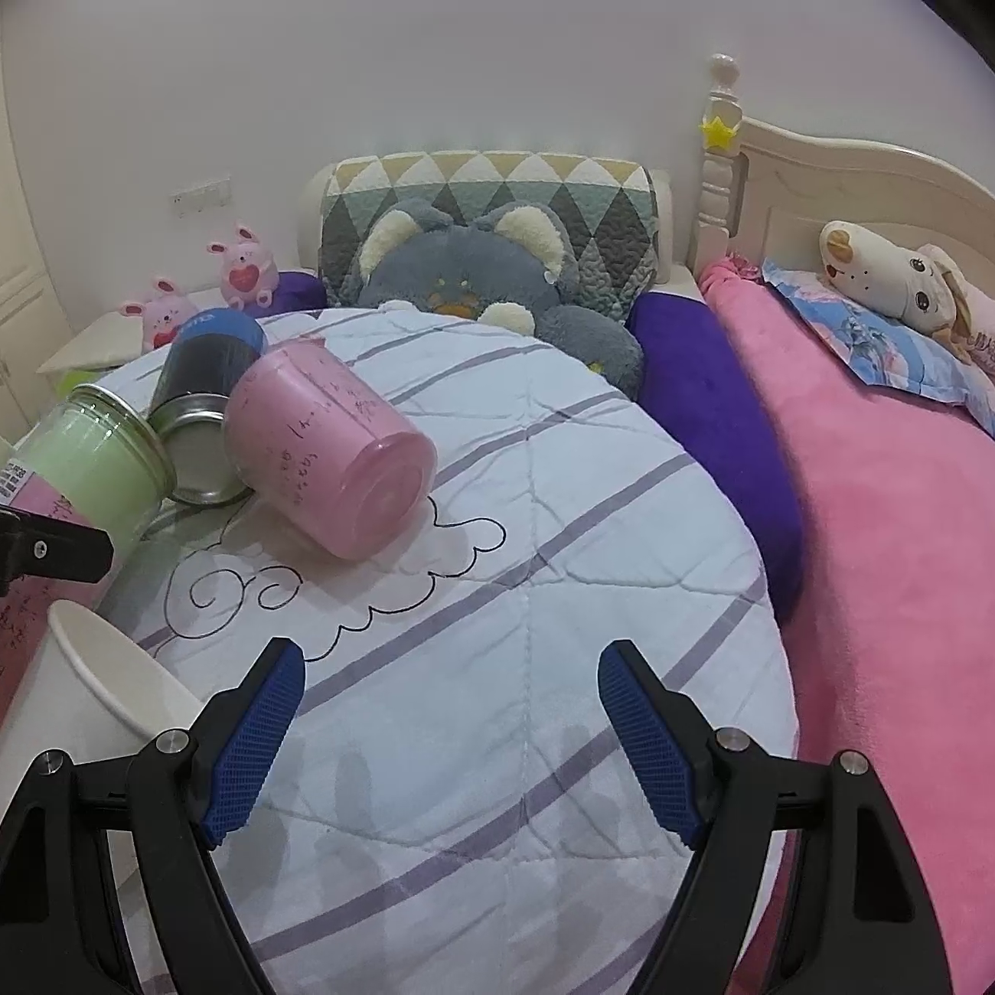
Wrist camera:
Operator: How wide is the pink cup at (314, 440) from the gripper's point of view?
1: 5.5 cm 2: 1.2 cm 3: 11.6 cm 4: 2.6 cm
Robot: 1: 5.5 cm
